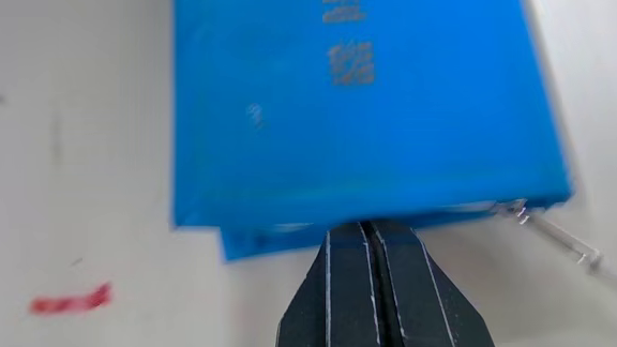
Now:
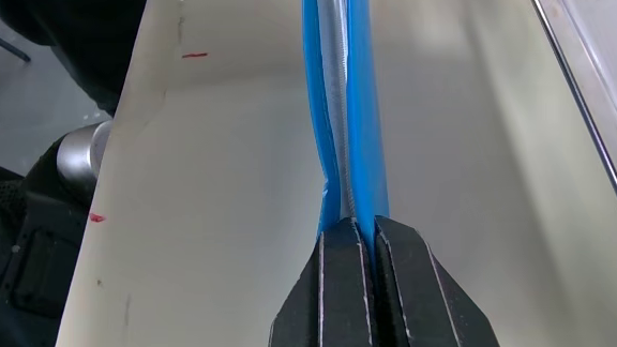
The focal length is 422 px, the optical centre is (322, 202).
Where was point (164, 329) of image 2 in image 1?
[123, 160]
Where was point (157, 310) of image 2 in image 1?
[108, 134]
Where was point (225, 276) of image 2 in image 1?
hidden
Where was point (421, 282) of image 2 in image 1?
on the gripper
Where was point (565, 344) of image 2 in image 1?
out of view
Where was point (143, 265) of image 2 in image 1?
[72, 70]
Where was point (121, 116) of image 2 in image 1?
out of view
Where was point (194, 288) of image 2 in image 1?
[163, 99]
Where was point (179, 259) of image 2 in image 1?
[132, 59]
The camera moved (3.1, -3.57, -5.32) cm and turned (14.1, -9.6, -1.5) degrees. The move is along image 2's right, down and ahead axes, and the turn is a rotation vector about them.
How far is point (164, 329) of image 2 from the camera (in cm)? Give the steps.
Match in image 1: (123, 160)
Lens distortion: small
Without the rotation = (123, 160) rotated by (-14.1, 9.6, 1.5) degrees = (203, 260)
Shift in y = 260 - 329 = -69 px
Pixels from centre = 260 - 202 = 58 px
Depth = (focal length * move down - pixels from centre * move ahead) / shift = (422 * (-3.57) - 58 * (-5.32)) / (-69) = (-1506.54 - (-308.56)) / (-69) = -1197.98 / (-69) = 17.4 cm
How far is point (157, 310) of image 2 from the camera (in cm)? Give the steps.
Match in image 1: (108, 134)
Lens distortion: small
Without the rotation = (108, 134) rotated by (-14.1, 9.6, 1.5) degrees = (193, 235)
Shift in y = 235 - 310 = -75 px
Pixels from centre = 235 - 202 = 33 px
Depth = (focal length * move down - pixels from centre * move ahead) / shift = (422 * (-3.57) - 33 * (-5.32)) / (-75) = (-1506.54 - (-175.56)) / (-75) = -1330.98 / (-75) = 17.7 cm
